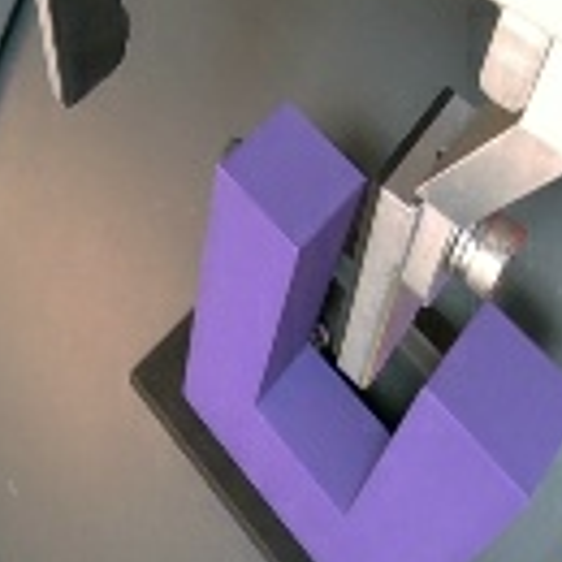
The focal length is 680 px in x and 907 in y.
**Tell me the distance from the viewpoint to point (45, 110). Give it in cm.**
Around 32.2 cm.

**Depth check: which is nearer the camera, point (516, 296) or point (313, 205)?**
Point (313, 205).

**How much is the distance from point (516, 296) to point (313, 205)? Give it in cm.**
Around 9.8 cm.

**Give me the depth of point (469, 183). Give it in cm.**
Around 11.7 cm.

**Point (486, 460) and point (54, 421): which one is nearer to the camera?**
Point (486, 460).

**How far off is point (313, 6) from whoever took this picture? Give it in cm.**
Around 27.4 cm.

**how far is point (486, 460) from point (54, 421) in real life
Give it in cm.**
Around 22.9 cm.

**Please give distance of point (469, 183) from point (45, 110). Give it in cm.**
Around 25.7 cm.

